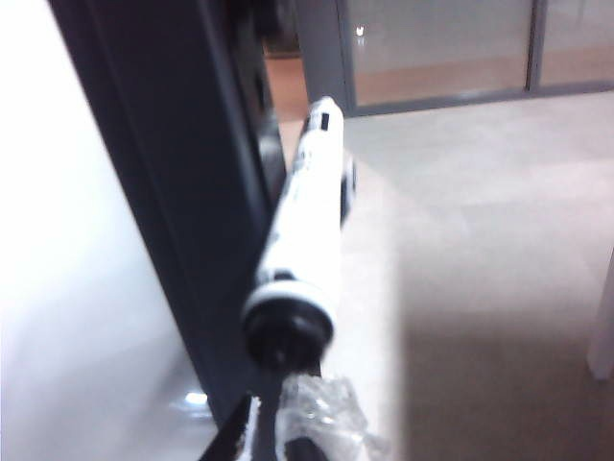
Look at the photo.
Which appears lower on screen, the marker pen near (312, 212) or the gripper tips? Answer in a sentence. The gripper tips are lower in the image.
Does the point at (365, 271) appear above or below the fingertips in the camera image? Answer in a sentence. In the camera image, the point at (365, 271) is above the fingertips.
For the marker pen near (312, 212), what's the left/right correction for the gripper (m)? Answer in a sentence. It's 0.009 m to the right.
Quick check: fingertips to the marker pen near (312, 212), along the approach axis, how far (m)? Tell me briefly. Something like 0.017 m.
